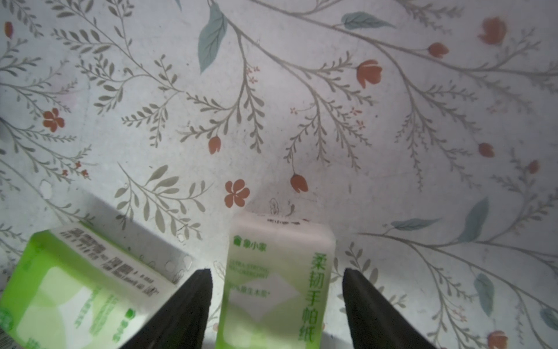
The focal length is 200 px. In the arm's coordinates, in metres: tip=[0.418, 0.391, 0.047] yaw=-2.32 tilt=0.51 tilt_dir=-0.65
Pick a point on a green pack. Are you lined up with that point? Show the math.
Green pack: pixel (275, 281)
Where the gripper would land: (277, 282)
Error right in the image ≈ -0.001 m
Error up in the image ≈ 0.002 m
Image right, in the arm's axes = (cos(yaw), sin(yaw)) = (cos(-2.32), sin(-2.32)) = (-0.681, -0.732)
Image up, in the arm's axes = (-sin(yaw), cos(yaw)) = (0.732, -0.681)
Move = error right * image right + error up * image up = -0.001 * (-0.681, -0.732) + 0.002 * (0.732, -0.681) = (0.002, -0.001) m
Goal = tip + move = (0.418, 0.391) + (0.002, -0.001) = (0.420, 0.390) m
Length of the move = sqrt(0.002^2 + (-0.001)^2) = 0.002 m
Lined up (within 0.02 m)? 0.002 < 0.02, so yes
